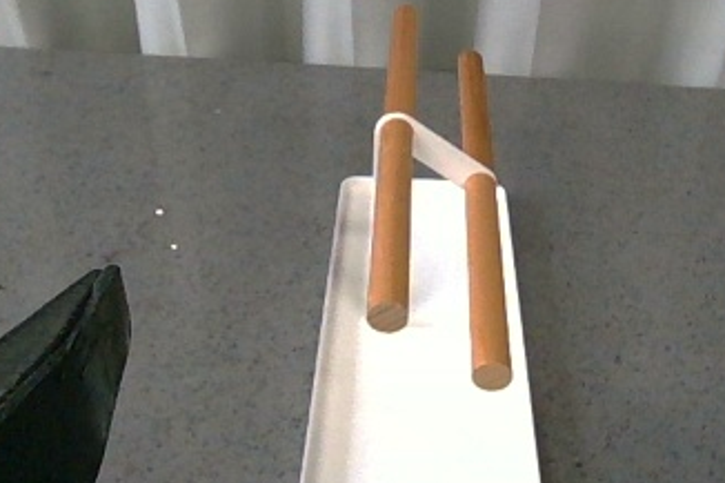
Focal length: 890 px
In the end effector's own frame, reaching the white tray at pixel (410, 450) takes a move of 0.00 m to the left, 0.26 m down and 0.20 m forward.
